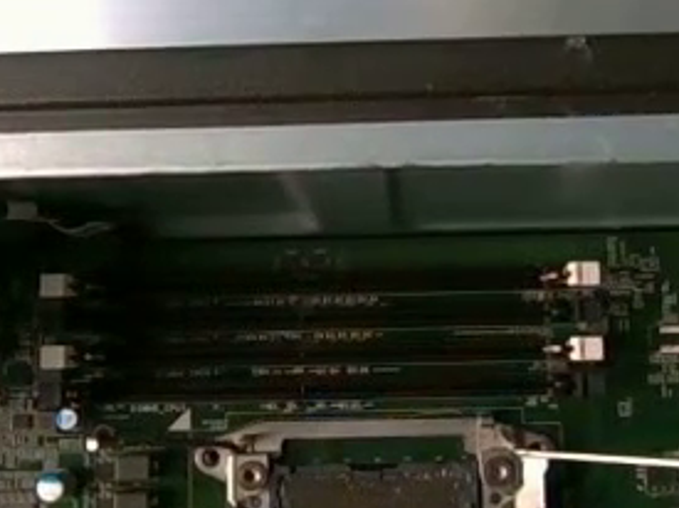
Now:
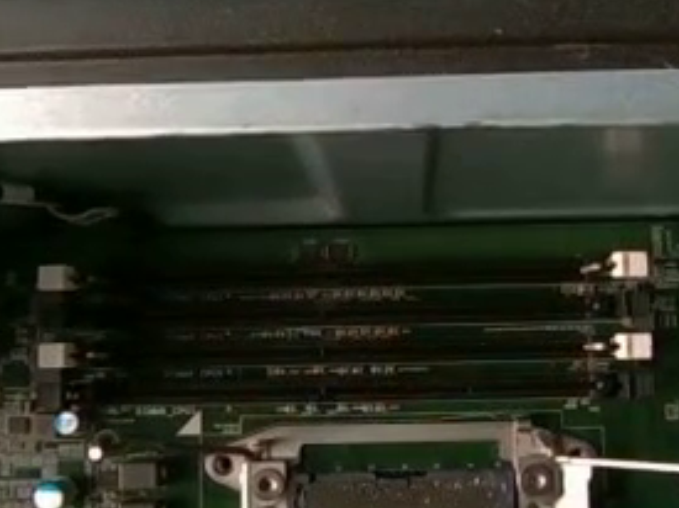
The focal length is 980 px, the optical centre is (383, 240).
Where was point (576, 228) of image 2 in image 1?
[538, 239]
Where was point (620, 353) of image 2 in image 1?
[575, 355]
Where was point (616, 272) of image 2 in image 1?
[571, 280]
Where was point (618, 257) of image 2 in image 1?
[573, 267]
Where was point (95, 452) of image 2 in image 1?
[92, 445]
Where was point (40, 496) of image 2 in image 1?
[42, 487]
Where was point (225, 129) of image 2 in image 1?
[200, 168]
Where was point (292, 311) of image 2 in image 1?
[274, 316]
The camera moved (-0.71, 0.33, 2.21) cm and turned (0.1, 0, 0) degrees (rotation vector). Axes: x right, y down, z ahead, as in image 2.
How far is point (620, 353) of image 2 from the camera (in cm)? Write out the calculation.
In image 1: (575, 355)
Lens distortion: small
Corrected for the turn = (575, 355) rotated by (-0.1, 0, 0) degrees = (575, 357)
Parallax in x = 575 - 620 = -45 px
Pixels from centre = 575 - 383 = 192 px
Depth = (focal length × move right - pixels from centre × move ahead) / parallax = (980 × (-0.71) - 192 × 2.21) / (-45) = (-695.8 - 424.32) / (-45) = -1120.12 / (-45) = 24.9 cm
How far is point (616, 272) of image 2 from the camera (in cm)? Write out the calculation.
In image 1: (571, 280)
Lens distortion: small
Corrected for the turn = (571, 280) rotated by (-0.1, 0, 0) degrees = (571, 282)
Parallax in x = 571 - 616 = -45 px
Pixels from centre = 571 - 383 = 188 px
Depth = (focal length × move right - pixels from centre × move ahead) / parallax = (980 × (-0.71) - 188 × 2.21) / (-45) = (-695.8 - 415.48) / (-45) = -1111.28 / (-45) = 24.7 cm
